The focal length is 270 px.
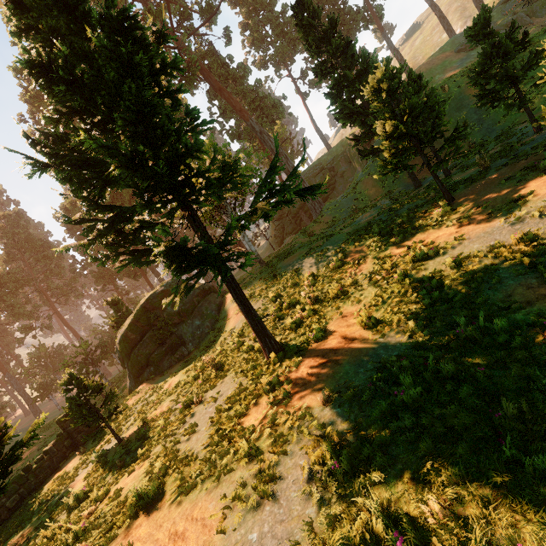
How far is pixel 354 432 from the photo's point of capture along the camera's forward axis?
4.97m

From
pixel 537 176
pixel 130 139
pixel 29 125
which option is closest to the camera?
pixel 130 139

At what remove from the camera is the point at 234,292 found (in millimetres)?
9391

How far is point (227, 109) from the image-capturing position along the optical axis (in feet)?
123

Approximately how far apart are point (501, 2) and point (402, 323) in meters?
47.7

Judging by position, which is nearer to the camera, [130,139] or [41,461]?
[130,139]

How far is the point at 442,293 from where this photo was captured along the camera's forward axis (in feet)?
25.6

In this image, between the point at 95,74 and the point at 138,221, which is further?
the point at 138,221

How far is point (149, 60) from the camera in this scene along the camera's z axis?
6887 millimetres

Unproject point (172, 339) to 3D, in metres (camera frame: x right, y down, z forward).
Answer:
(-6.75, 4.51, 18.39)

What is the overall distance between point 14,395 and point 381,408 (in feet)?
208

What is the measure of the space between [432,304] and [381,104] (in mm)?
8678

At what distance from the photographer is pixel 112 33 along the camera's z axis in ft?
19.2

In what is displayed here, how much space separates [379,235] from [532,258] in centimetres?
695

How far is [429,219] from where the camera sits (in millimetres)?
11688

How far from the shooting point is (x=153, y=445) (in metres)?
8.48

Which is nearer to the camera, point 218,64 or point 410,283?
point 410,283

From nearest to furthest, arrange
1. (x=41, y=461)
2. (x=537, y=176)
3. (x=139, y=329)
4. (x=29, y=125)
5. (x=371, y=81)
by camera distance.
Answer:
(x=29, y=125), (x=537, y=176), (x=371, y=81), (x=41, y=461), (x=139, y=329)

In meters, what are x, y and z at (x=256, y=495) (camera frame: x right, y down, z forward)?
(-0.28, 3.77, 4.63)

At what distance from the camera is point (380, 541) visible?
3209mm

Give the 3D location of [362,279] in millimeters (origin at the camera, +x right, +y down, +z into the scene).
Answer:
(3733, 268, 11430)

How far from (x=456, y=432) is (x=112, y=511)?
7.36m

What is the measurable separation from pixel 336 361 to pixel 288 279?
8778 mm
